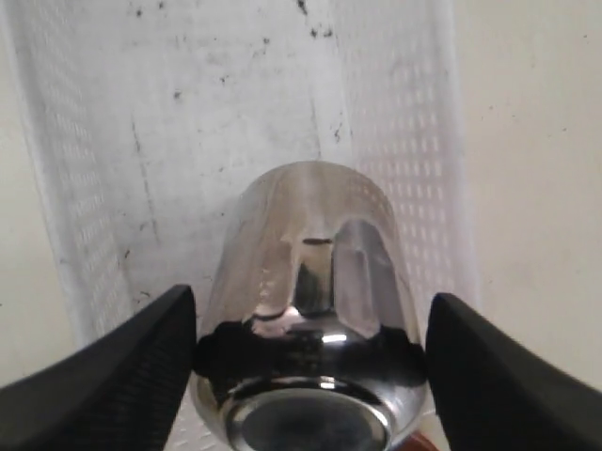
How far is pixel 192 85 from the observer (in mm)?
233

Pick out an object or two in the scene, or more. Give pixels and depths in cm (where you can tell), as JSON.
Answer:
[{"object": "small steel cup", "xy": [310, 272]}, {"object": "white basket", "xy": [104, 151], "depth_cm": 22.4}]

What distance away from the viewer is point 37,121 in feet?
0.702

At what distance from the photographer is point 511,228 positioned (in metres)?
0.305

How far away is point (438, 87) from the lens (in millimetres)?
278

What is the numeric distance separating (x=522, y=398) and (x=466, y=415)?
0.025m

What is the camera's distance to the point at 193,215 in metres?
0.240

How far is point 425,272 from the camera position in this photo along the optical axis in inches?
11.33

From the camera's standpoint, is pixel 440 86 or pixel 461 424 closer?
pixel 461 424

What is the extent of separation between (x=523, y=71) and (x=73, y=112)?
262 millimetres

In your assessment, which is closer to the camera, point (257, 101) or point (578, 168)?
point (257, 101)

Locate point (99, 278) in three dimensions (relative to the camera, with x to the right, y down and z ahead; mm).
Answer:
(-99, 35, 229)

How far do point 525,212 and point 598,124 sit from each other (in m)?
0.083

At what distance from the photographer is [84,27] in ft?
0.706

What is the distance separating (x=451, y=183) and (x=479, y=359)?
0.206 metres

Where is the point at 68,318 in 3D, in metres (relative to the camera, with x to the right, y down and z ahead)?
(-0.112, 0.054, 0.227)

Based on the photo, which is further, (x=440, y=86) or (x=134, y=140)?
(x=440, y=86)

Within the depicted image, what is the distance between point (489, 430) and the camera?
0.290 ft
